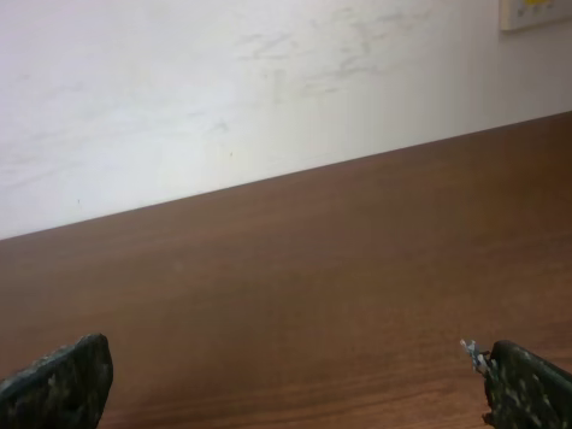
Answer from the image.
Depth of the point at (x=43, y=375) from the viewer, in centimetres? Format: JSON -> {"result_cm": 7.3}
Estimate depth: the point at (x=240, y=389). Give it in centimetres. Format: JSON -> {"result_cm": 29.8}
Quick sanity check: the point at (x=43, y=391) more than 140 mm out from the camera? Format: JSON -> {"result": false}
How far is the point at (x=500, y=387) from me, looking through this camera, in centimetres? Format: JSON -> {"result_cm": 8.7}
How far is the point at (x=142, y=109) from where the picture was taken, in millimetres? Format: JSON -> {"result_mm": 579}
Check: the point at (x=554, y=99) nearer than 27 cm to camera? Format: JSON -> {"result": false}
